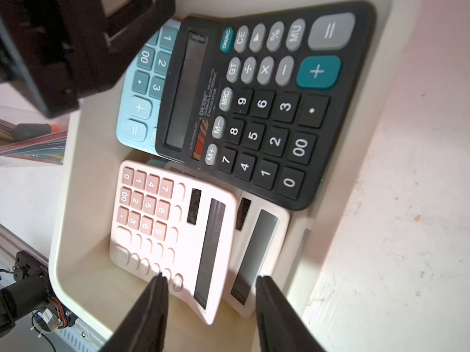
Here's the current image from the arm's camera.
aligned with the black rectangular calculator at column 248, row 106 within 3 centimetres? No
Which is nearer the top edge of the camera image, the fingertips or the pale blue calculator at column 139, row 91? The pale blue calculator at column 139, row 91
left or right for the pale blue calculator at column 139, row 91 Left
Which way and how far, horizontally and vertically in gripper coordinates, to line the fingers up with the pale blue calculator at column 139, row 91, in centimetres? 7.6 centimetres left, 7.0 centimetres up
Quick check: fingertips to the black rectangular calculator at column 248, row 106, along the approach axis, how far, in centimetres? Around 9.5 centimetres
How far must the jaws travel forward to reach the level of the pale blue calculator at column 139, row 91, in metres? Around 0.143 metres
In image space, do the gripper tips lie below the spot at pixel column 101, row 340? No
